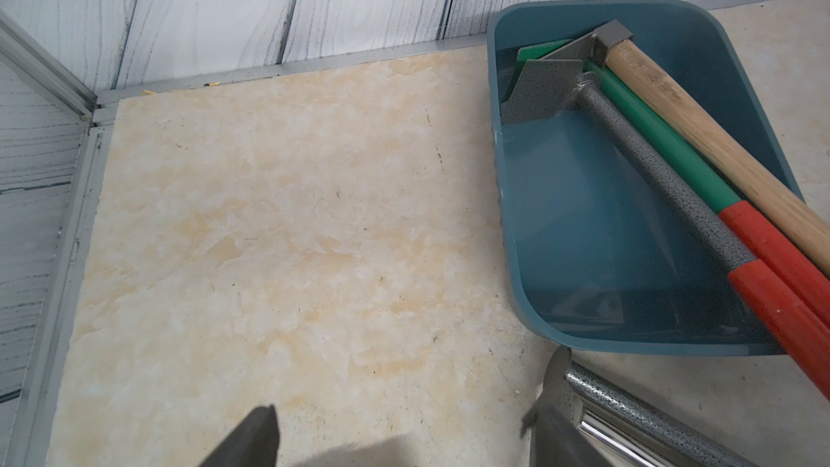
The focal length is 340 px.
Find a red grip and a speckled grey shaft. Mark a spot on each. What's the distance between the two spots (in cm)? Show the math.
Red grip: at (753, 286), depth ~ 24.0 cm
Speckled grey shaft: at (664, 181), depth ~ 29.0 cm
Difference across the image ~ 7.9 cm
Depth difference = 29.0 - 24.0 = 5.0 cm
Distance = sqrt(difference across the image**2 + depth difference**2) = sqrt(7.9**2 + 5.0**2) = 9.3 cm
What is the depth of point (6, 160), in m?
0.38
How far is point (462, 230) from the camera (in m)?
0.36
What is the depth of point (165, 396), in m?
0.31
